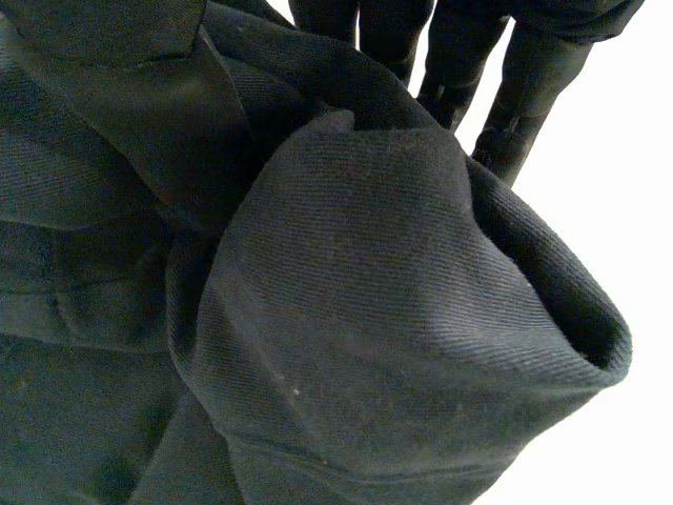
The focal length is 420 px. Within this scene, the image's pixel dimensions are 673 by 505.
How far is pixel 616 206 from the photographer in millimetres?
590

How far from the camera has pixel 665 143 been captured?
62.5 centimetres

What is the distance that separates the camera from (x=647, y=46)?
26.10 inches

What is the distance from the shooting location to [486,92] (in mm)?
611

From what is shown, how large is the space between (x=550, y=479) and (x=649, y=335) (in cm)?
23.7

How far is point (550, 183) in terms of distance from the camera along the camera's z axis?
1.924ft

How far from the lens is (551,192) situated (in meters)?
0.583

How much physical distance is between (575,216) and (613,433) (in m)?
0.287

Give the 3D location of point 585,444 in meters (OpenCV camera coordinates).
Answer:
(0.314, 0.243, 0.510)

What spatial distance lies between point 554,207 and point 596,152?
0.120m

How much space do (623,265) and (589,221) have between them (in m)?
0.075

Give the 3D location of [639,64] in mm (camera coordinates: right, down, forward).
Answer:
(488, -293, 653)

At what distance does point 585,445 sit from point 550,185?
34.3 centimetres

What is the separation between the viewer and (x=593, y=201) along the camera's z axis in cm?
58.8

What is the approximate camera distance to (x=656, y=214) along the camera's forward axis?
0.595 meters

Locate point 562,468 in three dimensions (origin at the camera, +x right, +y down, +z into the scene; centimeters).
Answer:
(27.9, 26.8, 50.0)

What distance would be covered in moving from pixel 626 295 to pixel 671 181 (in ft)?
0.654

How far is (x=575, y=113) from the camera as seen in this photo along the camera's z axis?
0.618 m
